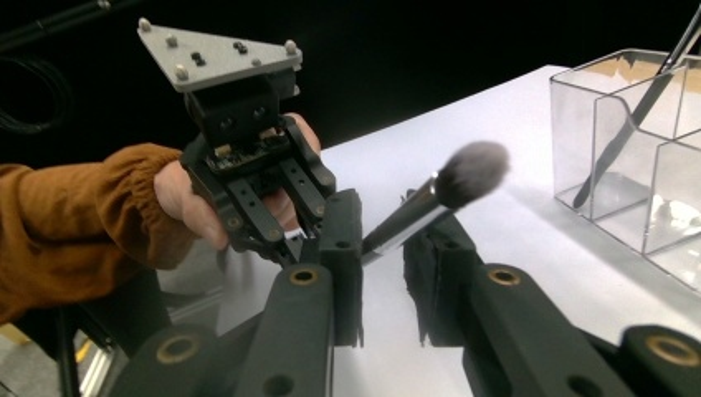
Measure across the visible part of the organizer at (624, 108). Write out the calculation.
Actual span ≈ 13.0 cm
Opposite edges: (625, 50), (625, 243)
Span in pixels = 243 - 50 = 193 px
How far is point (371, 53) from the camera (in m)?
0.82
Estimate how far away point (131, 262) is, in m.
0.32
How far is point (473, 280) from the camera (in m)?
0.07
